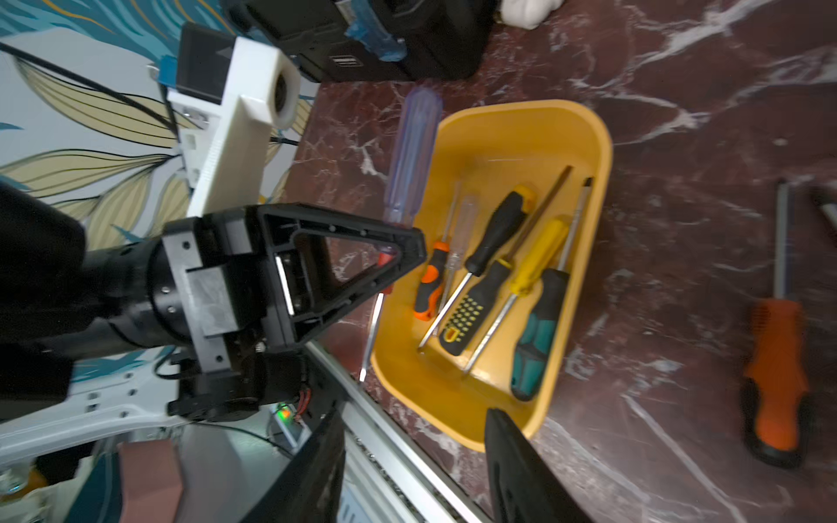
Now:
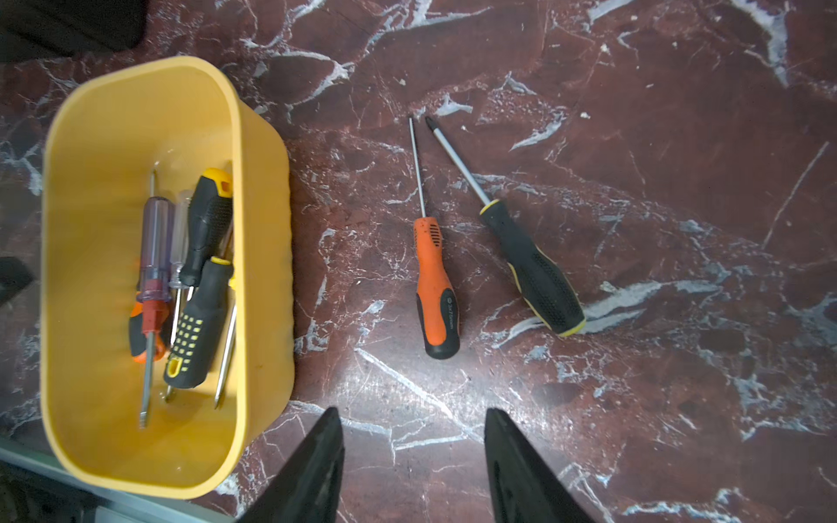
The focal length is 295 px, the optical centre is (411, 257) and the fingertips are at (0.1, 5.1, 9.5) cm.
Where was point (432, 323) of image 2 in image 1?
[775, 423]
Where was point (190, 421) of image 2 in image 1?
[442, 380]
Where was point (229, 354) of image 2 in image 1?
[486, 343]
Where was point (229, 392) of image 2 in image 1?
[473, 372]
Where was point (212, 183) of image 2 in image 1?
[519, 199]
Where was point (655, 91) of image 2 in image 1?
out of view
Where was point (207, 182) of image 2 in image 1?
[516, 197]
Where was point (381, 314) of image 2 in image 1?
[670, 376]
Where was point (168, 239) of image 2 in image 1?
[461, 232]
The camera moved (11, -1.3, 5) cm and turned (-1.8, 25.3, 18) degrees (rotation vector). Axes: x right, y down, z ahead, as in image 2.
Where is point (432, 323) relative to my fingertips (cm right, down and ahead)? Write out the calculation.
Same point in image 1: (775, 423)
Lens distortion: small
Corrected for the turn = (775, 423) rotated by (1.8, -25.3, -18) degrees = (571, 296)
Disparity in x = 571 - 432 = 139 px
Pixels from centre = 571 - 411 = 160 px
Depth = (focal length × move right - pixels from centre × move ahead) / disparity = (295 × 11 - 160 × 5) / 139 = (3245 - 800) / 139 = 2445 / 139 = 17.6 cm
Right of the camera ≈ 1.3 cm
Down from the camera ≈ 3.7 cm
From the fingertips = (right, down, depth) - fingertips = (1.3, 3.7, 17.6) - (0.1, 5.1, 9.5) = (1.2, -1.4, 8.1) cm
Between the fingers? no
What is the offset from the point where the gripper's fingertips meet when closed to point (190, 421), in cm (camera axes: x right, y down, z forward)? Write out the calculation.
Same point in image 1: (442, 380)
Lens distortion: small
Corrected for the turn = (442, 380) rotated by (1.8, -25.3, -18) degrees = (347, 377)
Disparity in x = 347 - 190 = 157 px
Pixels from centre = 347 - 411 = -64 px
Depth = (focal length × move right - pixels from centre × move ahead) / disparity = (295 × 11 - (-64) × 5) / 157 = (3245 - (-320)) / 157 = 3565 / 157 = 22.7 cm
Right of the camera ≈ -17.0 cm
Down from the camera ≈ 11.8 cm
From the fingertips = (right, down, depth) - fingertips = (-17.0, 11.8, 22.7) - (0.1, 5.1, 9.5) = (-17.1, 6.7, 13.2) cm
Between the fingers? no
